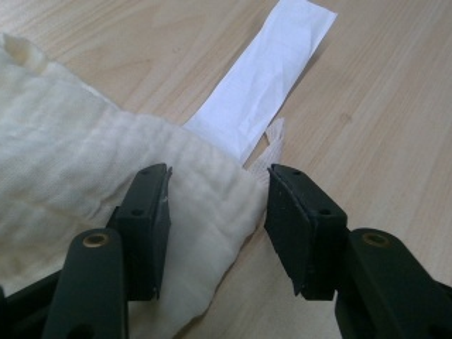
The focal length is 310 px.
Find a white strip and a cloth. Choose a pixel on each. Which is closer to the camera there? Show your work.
White strip: pixel (232, 119), depth ≈ 12.4 cm
Cloth: pixel (20, 151), depth ≈ 8.9 cm
Depths: 8.9 < 12.4
Closer to the camera: cloth
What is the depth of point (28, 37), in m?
0.14
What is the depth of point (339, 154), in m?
0.13
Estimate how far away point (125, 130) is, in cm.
10.1
